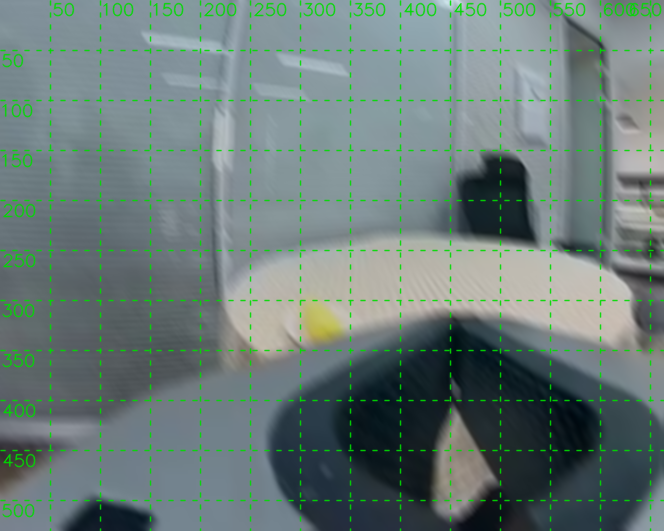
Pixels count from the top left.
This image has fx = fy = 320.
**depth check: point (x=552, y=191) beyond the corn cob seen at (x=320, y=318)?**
Yes

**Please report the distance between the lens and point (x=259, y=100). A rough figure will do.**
44 inches

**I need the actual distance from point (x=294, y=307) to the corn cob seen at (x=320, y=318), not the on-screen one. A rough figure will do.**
6 inches

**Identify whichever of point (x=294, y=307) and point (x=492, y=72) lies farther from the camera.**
Point (x=492, y=72)

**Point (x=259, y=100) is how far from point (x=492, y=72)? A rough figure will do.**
50 inches

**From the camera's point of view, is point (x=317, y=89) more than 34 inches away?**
Yes

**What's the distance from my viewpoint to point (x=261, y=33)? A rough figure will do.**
41 inches

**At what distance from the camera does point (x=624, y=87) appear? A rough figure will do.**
89 inches

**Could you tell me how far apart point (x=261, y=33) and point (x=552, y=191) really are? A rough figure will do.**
78 inches

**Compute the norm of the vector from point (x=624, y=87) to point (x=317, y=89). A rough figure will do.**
143 inches

